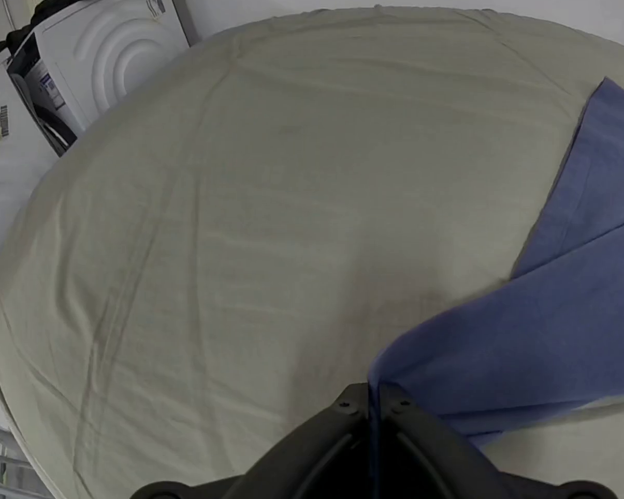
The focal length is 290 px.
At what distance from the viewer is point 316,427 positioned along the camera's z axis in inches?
3.03

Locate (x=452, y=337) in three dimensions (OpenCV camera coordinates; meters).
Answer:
(0.061, 0.040, 0.116)

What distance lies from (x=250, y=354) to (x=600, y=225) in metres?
0.222

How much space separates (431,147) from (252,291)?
0.517 ft

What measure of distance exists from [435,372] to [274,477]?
85 mm

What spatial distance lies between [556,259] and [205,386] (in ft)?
0.652

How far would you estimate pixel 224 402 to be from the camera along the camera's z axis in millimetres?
130

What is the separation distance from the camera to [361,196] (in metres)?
0.182

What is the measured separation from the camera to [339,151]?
0.213m

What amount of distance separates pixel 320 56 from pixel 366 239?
340 millimetres

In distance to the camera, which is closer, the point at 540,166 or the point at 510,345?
the point at 510,345

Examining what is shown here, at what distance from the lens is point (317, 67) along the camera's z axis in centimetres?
33.7

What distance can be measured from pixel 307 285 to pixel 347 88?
225mm

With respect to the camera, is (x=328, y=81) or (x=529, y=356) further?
(x=328, y=81)

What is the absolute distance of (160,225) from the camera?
0.732 feet

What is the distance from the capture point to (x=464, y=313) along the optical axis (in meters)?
0.118

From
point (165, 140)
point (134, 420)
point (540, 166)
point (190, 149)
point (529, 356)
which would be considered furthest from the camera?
point (165, 140)

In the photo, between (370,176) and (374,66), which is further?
(374,66)

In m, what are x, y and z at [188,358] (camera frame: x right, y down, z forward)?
(-0.070, 0.059, 0.149)

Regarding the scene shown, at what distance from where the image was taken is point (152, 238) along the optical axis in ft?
0.714

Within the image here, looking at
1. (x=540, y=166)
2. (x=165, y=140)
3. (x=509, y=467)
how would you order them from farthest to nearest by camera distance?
1. (x=165, y=140)
2. (x=540, y=166)
3. (x=509, y=467)

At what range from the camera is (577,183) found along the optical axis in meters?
0.142

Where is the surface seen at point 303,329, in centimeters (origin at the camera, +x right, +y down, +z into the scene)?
(-0.5, 3.9, 14.2)
